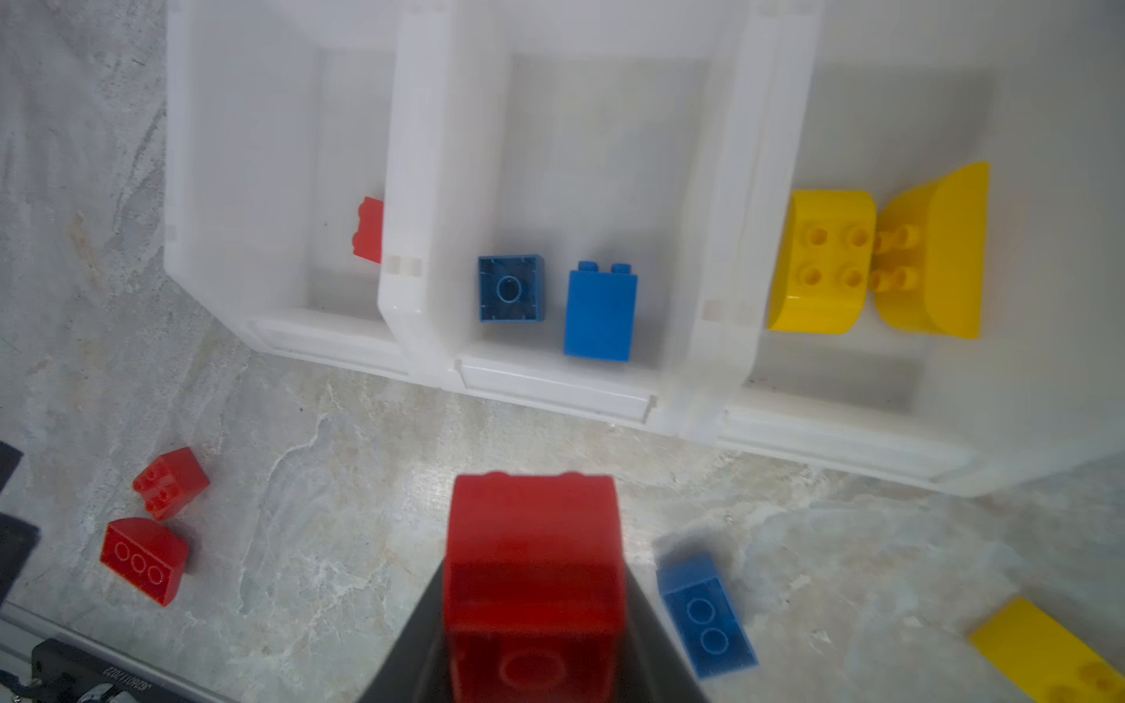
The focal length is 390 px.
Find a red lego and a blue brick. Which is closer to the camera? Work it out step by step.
Red lego: at (533, 577), depth ≈ 6.8 cm
Blue brick: at (720, 652), depth ≈ 20.2 cm
Comparison: 6.8 < 20.2
Answer: red lego
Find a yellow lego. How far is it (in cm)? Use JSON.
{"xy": [818, 291], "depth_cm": 17.5}
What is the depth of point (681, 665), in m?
0.061
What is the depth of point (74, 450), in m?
0.318
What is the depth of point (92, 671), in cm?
32.5
